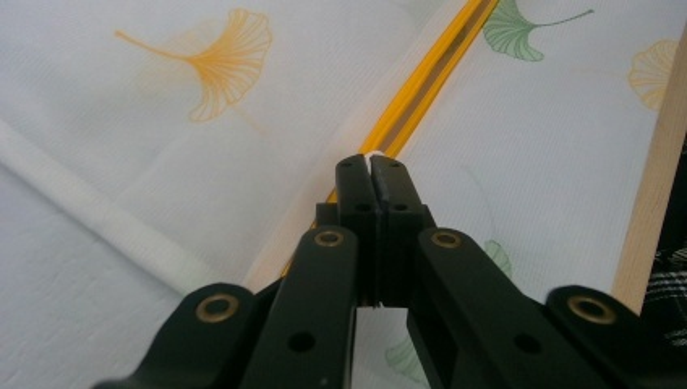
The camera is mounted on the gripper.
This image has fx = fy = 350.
Compute the depth of the surface at (545, 135) in camera coordinates. Use centimetres. No need to be exact. Return JSON.
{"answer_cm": 15}
Looking at this photo, would you say the surface at (162, 243) is nearer to the camera than the surface at (347, 230)? Return JSON.
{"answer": false}
Quick one: the surface at (122, 218) or the surface at (574, 201), which is farther out from the camera? Return JSON.
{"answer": "surface at (574, 201)"}
